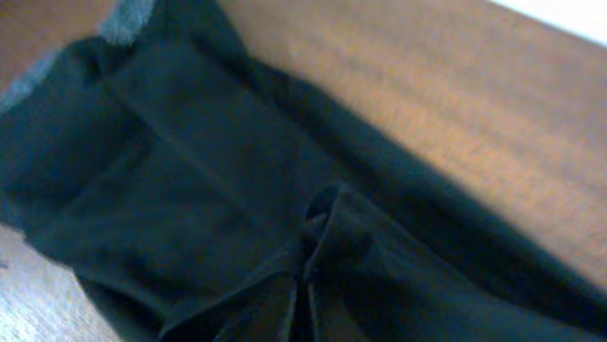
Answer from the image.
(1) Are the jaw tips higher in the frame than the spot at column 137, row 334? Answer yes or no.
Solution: yes
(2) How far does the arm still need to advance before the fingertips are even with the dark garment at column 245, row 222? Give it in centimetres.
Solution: around 6.5 centimeters
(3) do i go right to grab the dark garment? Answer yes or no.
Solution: no
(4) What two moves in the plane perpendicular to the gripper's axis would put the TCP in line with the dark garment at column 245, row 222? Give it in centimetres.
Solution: 3.0 centimeters left, 2.2 centimeters down
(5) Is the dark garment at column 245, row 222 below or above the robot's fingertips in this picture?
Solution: above
